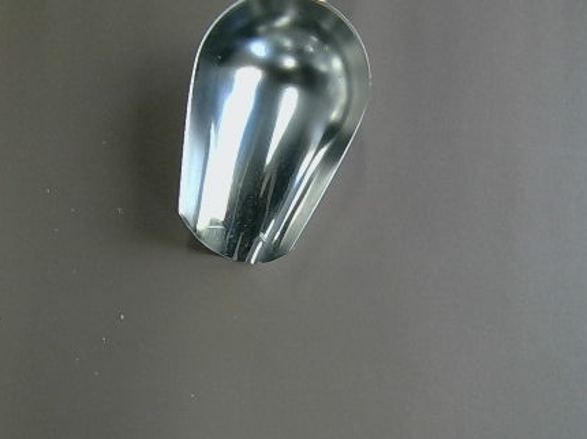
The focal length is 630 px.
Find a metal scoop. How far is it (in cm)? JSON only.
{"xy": [265, 130], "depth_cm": 36.2}
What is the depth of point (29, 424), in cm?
35.8
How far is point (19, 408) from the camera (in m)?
0.359
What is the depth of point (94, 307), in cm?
36.7
